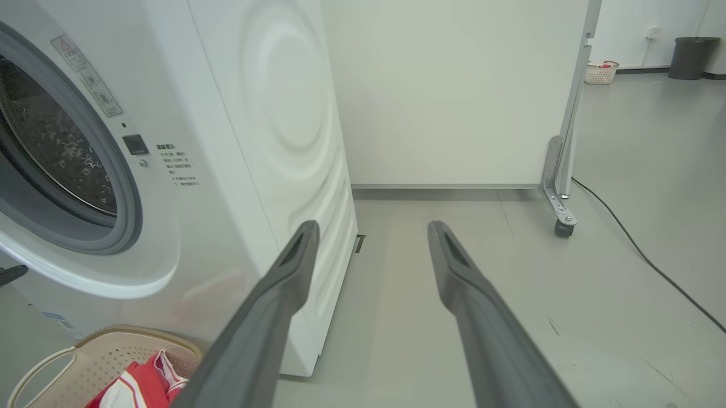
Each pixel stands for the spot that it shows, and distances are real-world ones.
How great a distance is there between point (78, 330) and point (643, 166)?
1906 millimetres

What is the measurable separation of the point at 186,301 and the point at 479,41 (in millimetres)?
892

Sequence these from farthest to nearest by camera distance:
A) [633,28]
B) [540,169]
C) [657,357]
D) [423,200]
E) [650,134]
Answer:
[633,28] → [650,134] → [423,200] → [540,169] → [657,357]

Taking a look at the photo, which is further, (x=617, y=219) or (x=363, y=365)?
(x=617, y=219)

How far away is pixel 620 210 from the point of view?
870 mm

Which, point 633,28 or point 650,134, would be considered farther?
point 633,28

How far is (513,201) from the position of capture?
99.9 cm

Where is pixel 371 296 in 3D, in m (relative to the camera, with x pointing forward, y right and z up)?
(0.730, 0.035, -0.187)

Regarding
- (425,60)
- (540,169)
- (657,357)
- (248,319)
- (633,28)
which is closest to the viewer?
(248,319)

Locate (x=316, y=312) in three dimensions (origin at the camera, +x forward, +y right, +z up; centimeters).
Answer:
(56.5, -8.5, -17.7)

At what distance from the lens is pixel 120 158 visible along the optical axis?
1.073 ft

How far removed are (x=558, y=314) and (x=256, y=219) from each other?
2.200 ft

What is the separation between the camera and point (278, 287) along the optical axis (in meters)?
0.079

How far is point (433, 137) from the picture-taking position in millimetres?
893

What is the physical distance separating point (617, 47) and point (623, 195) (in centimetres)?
263.6

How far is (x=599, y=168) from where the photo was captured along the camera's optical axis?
111.2 cm

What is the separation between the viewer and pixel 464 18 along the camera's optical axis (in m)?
0.699

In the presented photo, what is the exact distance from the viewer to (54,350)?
2.254ft

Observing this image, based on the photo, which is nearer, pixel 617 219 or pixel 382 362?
pixel 382 362

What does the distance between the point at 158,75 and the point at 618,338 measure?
85.6 cm

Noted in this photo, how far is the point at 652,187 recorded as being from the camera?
94.8cm

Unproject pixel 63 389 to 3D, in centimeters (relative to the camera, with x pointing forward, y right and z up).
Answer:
(48.0, -53.7, -30.2)

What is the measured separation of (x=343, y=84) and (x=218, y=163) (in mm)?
675
